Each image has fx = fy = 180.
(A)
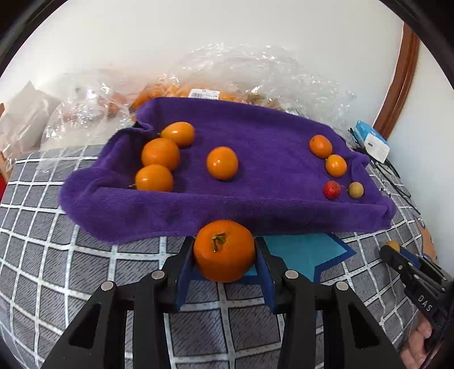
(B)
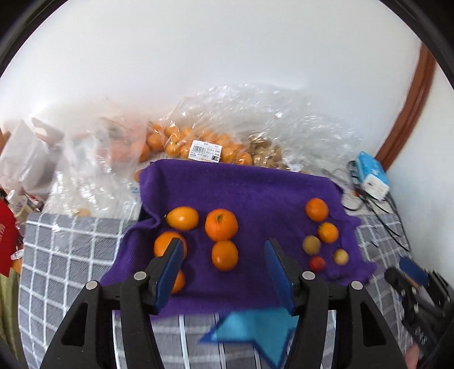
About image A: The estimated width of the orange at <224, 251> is 1.5 in.
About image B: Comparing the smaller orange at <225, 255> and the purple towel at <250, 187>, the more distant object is the purple towel.
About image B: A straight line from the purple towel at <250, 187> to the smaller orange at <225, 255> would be 5.4 in long.
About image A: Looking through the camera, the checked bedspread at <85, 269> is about 3.8 in away.
